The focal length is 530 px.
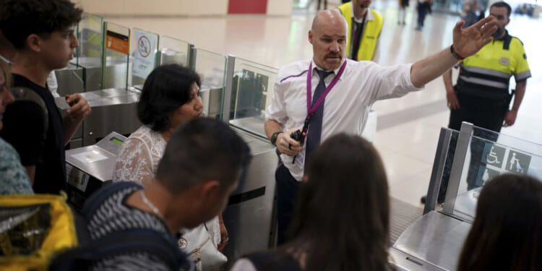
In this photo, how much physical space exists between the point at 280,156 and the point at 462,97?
2.18 meters

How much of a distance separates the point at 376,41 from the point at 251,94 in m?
2.02

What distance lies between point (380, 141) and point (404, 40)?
9.10 meters

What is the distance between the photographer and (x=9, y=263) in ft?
3.30

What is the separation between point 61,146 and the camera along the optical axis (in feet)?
6.28

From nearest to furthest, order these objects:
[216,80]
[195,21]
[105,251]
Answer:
[105,251]
[216,80]
[195,21]

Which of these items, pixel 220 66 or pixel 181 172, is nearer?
pixel 181 172

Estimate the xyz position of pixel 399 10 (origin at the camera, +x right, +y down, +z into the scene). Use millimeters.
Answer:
(4447, -4310, 18375)

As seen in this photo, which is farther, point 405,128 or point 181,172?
point 405,128

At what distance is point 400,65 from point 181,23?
10.8m

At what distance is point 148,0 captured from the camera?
1266 centimetres

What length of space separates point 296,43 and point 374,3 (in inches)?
467

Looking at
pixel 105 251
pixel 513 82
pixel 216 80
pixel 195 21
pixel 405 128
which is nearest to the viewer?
pixel 105 251

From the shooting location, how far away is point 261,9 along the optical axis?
15.9 meters

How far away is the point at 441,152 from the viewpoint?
270 cm

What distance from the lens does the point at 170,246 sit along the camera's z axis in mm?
1146

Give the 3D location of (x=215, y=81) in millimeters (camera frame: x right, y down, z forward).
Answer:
(-429, -420, 4133)

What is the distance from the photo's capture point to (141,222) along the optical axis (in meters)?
1.18

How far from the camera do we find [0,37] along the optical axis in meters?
2.43

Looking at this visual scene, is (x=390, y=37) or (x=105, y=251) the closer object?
(x=105, y=251)

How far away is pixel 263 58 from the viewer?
32.6 feet

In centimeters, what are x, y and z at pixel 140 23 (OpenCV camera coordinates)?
(-289, -248, 1179)

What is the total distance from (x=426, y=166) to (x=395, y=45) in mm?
8513
